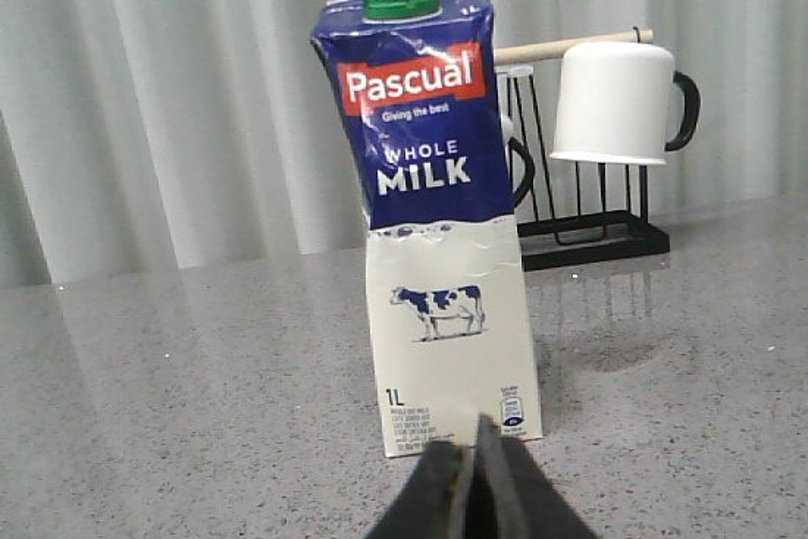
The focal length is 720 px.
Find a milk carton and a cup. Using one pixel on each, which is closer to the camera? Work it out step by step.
Milk carton: pixel (409, 62), depth ~ 27.6 cm
Cup: pixel (614, 87), depth ~ 54.1 cm
Comparison: 27.6 < 54.1
Closer to the camera: milk carton
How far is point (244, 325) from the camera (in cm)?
55.9
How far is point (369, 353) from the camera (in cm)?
47.2
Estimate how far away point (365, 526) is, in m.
0.290
